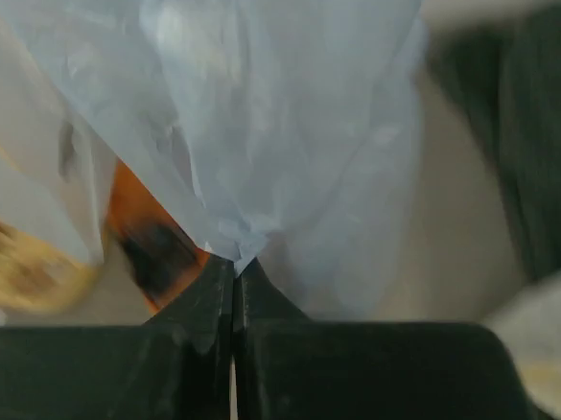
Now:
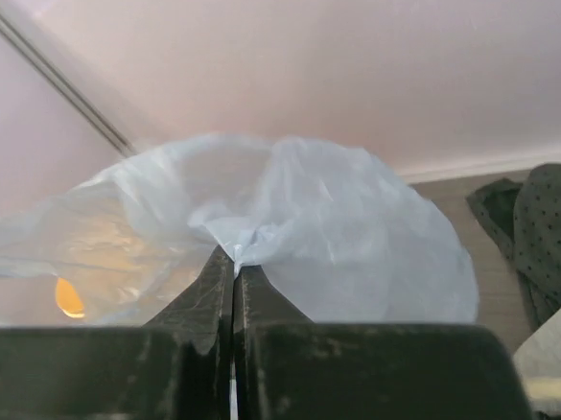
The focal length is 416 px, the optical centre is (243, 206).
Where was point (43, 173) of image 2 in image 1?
out of view
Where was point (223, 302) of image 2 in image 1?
on the gripper
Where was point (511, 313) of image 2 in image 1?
[489, 237]
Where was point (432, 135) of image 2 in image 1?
out of view
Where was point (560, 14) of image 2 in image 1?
out of view
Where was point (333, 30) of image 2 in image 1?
out of view
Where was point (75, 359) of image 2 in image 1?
on the gripper
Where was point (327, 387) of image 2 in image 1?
on the gripper
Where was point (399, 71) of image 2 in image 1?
out of view
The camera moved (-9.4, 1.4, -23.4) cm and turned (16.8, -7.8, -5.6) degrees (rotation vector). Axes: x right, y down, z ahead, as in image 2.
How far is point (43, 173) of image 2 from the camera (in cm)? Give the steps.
Same point in image 1: out of view, so can't triangulate
Estimated depth: about 90.3 cm
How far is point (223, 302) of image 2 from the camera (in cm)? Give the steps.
Same point in image 1: it moves with the camera, so can't triangulate
Estimated depth: about 9.3 cm
